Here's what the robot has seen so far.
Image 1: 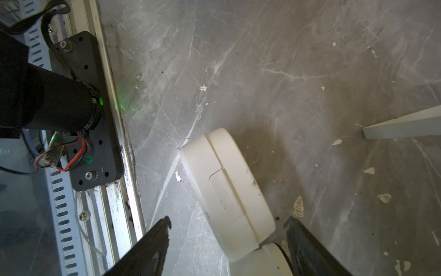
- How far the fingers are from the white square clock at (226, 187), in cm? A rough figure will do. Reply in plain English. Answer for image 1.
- 3 centimetres away.
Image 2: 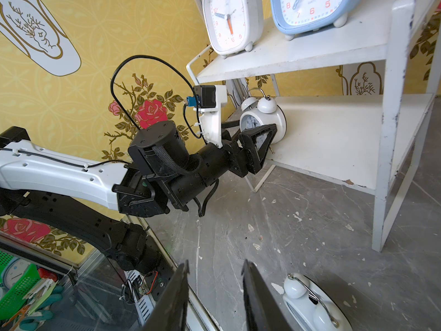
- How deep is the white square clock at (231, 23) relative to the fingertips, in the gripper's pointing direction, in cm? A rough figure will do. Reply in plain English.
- Roughly 28 centimetres ahead of the tips.
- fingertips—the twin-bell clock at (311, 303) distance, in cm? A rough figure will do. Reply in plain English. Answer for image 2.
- The gap is 25 centimetres.
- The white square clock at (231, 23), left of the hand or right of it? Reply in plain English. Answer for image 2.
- Going by the photo, right.
